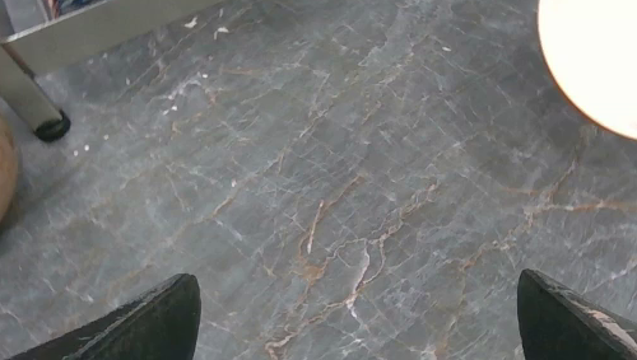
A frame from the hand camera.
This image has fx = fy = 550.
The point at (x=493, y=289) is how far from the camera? Depth: 28.8 centimetres.
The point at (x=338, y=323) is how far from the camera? Depth: 29.0 centimetres.
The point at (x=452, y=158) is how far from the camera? Depth: 33.2 centimetres.
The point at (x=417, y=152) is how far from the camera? Depth: 33.8 centimetres.
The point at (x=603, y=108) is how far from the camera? Depth: 26.1 centimetres.
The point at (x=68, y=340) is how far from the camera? Depth: 10.1 centimetres.
